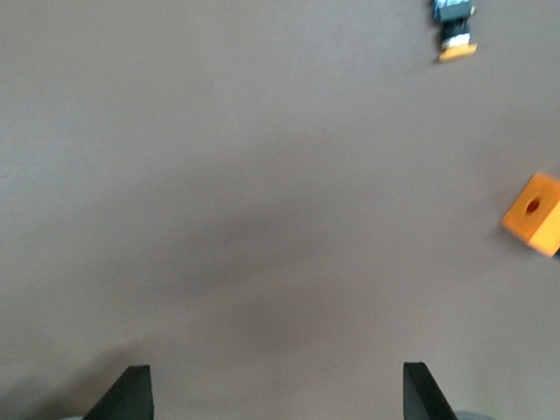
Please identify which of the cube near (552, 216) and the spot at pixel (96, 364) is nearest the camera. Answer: The cube near (552, 216).
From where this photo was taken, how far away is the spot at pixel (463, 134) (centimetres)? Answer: 48.8 centimetres.
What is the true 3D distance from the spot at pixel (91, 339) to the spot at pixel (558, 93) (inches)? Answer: 26.5 inches.
